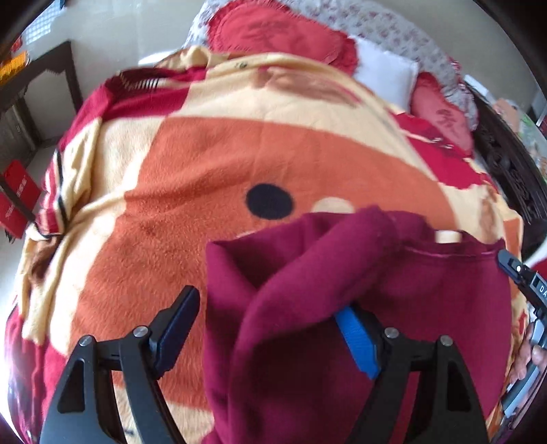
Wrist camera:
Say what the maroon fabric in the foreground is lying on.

A patterned bedspread

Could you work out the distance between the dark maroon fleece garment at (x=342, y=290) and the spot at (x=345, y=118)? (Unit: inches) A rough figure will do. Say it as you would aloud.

eight inches

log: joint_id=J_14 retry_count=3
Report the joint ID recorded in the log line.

The joint ID is J_14.

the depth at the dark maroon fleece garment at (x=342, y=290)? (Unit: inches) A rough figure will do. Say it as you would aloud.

three inches

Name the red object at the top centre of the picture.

A red pillow or cushion

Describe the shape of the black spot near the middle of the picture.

Round

